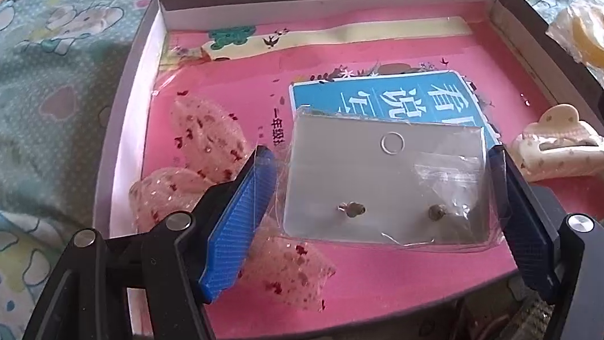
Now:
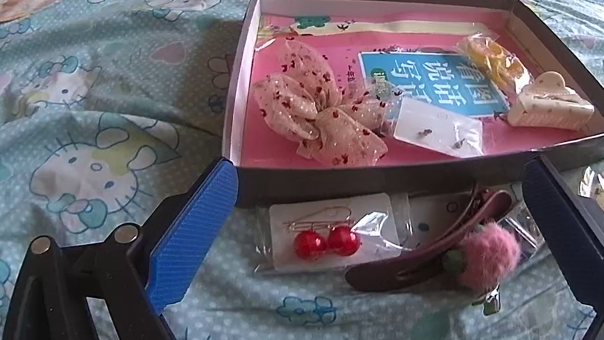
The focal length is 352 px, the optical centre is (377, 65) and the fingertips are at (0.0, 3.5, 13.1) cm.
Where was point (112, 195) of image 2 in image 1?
[15, 322]
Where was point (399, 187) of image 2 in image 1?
[348, 331]
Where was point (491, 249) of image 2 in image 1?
out of view
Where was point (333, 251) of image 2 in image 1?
out of view
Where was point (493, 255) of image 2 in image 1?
out of view
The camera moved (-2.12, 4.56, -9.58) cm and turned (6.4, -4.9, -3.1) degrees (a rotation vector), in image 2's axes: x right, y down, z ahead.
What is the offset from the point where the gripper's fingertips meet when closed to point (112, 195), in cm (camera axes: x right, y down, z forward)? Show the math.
Match in image 1: (15, 322)
Lens distortion: too large to triangulate
Depth by eye ≈ 15.8 cm
Right of the camera ≈ -16.1 cm
Down from the camera ≈ 8.0 cm
Offset = (right, down, depth) - fingertips = (-16.1, 8.0, 15.8) - (0.0, 3.5, 13.1) = (-16.1, 4.5, 2.7) cm
If I closed now, would that point be between the fingertips? no
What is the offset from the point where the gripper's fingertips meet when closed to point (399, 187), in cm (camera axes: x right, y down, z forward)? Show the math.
Match in image 1: (348, 331)
Lens distortion: too large to triangulate
Depth by eye ≈ 19.4 cm
Right of the camera ≈ 1.3 cm
Down from the camera ≈ 7.1 cm
Offset = (right, down, depth) - fingertips = (1.3, 7.1, 19.4) - (0.0, 3.5, 13.1) = (1.3, 3.6, 6.3) cm
If I closed now, would that point be between the fingertips? no
